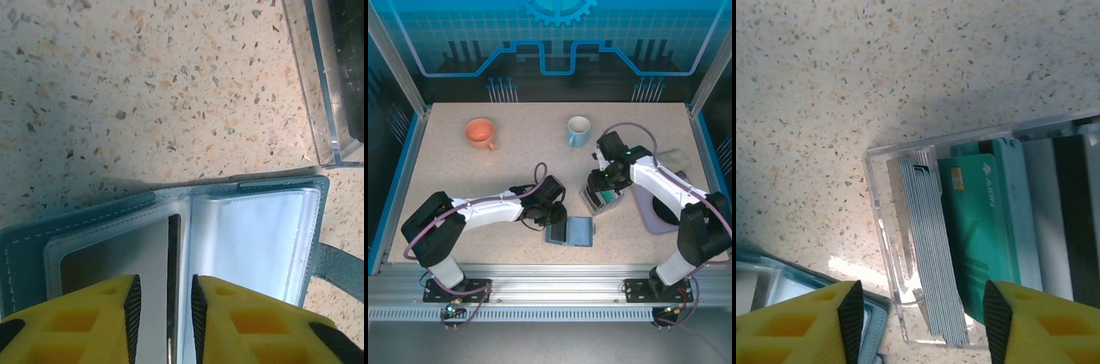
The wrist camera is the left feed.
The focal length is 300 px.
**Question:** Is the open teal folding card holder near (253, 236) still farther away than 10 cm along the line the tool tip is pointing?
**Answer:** nope

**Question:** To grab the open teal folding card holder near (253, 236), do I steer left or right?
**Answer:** right

